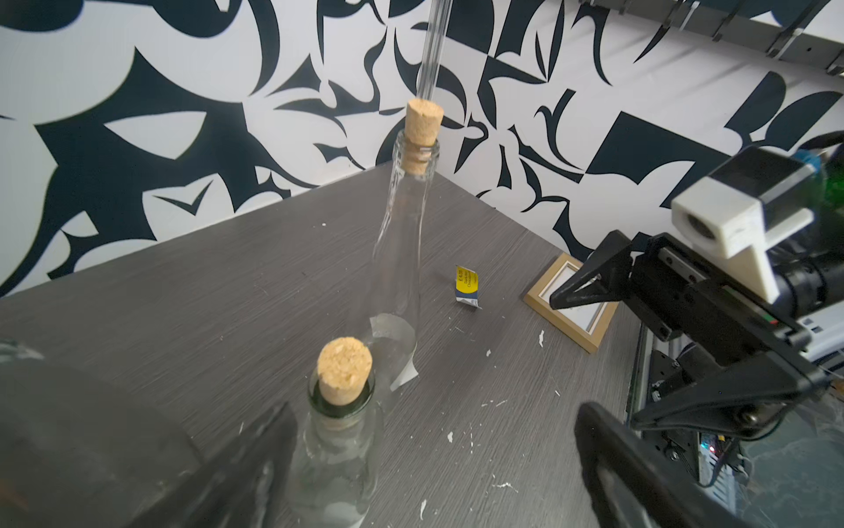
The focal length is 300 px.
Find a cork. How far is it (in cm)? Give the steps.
Pixel: (344, 364)
Edge pixels: (317, 360), (366, 380)
Size in the image = √((366 − 317)² + (380 − 360)²) = 53 px
Physical size ≈ 2.1 cm
Distance = focal length × physical size ÷ size in the image = 300 × 2.1 ÷ 53 = 11.9 cm
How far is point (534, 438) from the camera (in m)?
0.394
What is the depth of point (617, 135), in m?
0.633
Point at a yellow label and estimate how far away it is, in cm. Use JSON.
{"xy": [467, 277], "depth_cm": 55.0}
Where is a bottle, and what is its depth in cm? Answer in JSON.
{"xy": [347, 448], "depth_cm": 14.5}
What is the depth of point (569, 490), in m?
0.359
